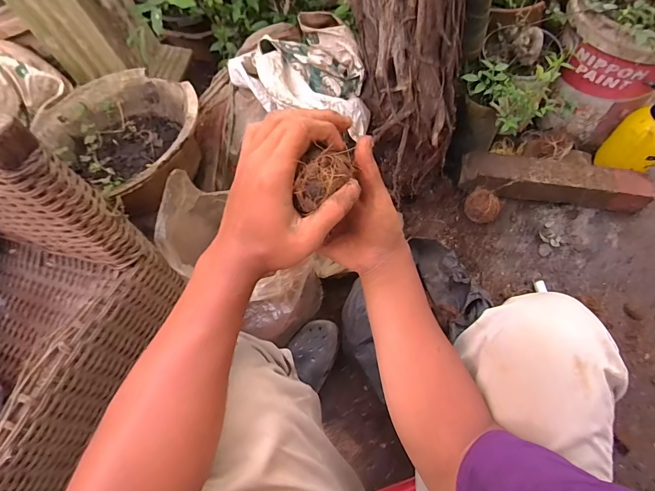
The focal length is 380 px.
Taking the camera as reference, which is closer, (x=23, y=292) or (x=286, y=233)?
(x=286, y=233)

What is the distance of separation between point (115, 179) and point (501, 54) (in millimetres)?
919

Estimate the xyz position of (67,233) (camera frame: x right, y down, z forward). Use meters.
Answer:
(-0.308, -0.014, 0.497)

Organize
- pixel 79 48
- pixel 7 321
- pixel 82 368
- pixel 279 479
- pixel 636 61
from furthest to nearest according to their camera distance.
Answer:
pixel 79 48, pixel 636 61, pixel 7 321, pixel 82 368, pixel 279 479

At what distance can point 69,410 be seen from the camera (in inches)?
20.24

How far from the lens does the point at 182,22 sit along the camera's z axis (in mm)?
1181

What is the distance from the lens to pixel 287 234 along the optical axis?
30.5cm

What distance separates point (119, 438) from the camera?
0.960 feet

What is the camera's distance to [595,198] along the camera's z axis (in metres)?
0.883

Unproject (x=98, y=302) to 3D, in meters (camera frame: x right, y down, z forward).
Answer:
(-0.293, 0.074, 0.532)

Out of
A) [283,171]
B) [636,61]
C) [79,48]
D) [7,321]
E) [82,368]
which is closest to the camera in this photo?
[283,171]

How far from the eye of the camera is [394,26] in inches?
24.36

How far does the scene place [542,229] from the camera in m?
0.918

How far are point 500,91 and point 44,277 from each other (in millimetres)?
874

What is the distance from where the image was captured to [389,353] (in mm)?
396

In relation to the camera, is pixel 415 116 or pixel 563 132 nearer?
pixel 415 116

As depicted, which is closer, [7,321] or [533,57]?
[7,321]

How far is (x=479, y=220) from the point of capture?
892mm

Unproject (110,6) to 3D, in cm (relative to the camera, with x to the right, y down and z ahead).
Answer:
(-45.3, -50.8, 86.6)

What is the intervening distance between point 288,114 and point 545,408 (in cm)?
36.4

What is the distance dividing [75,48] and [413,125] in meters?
0.758

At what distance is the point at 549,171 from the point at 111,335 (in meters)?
0.957

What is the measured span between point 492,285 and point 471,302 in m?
0.149
